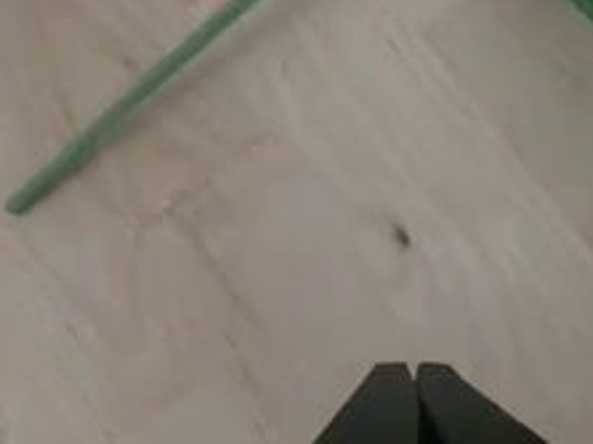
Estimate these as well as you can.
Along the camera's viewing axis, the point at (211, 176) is 23.2 centimeters out.
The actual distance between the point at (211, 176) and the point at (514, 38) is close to 8.6 centimeters.
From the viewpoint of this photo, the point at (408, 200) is 21.2 centimeters away.
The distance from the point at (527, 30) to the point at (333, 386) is 9.9 centimeters.
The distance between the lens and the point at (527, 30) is 20.9 centimeters.
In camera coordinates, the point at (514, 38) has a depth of 21.0 centimeters.
